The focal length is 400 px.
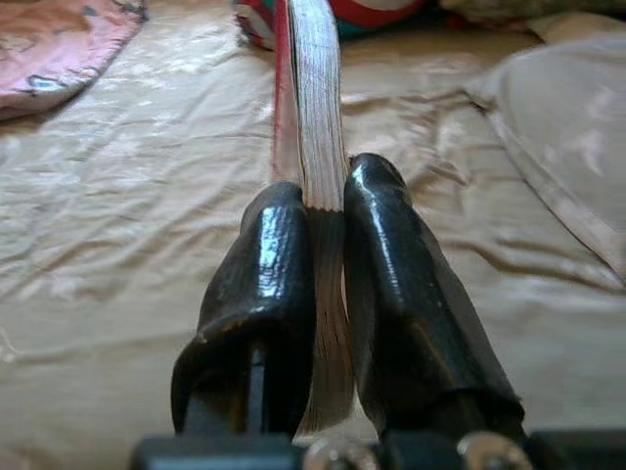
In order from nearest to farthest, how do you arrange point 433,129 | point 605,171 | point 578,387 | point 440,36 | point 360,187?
point 360,187 < point 578,387 < point 605,171 < point 433,129 < point 440,36

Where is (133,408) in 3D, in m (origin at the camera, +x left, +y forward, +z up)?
(0.151, 0.335, -0.152)

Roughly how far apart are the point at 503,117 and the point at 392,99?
195 millimetres

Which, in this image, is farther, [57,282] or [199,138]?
[199,138]

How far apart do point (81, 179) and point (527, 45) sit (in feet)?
2.94

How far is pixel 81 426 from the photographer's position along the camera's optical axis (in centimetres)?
32.9

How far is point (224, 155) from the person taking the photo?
2.002ft

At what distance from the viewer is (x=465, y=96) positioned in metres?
0.67

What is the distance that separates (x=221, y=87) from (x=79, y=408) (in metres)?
0.63

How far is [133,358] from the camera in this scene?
36.9cm

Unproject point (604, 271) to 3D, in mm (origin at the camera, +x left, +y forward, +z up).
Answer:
(-294, 380, -39)

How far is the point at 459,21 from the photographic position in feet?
2.89

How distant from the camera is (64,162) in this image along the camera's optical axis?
62.9 cm

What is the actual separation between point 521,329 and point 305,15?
349 mm

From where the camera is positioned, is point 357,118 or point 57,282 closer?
point 57,282

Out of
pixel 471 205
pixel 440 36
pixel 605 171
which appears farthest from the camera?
pixel 440 36

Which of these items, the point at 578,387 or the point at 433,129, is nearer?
the point at 578,387

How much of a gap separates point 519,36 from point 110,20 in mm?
1036

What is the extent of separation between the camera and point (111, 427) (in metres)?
0.33

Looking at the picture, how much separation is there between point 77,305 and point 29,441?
0.439 feet

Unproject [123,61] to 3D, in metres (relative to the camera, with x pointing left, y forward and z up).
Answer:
(0.436, 0.914, 0.403)

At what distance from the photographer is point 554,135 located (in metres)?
0.47

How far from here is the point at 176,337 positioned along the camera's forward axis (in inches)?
15.00
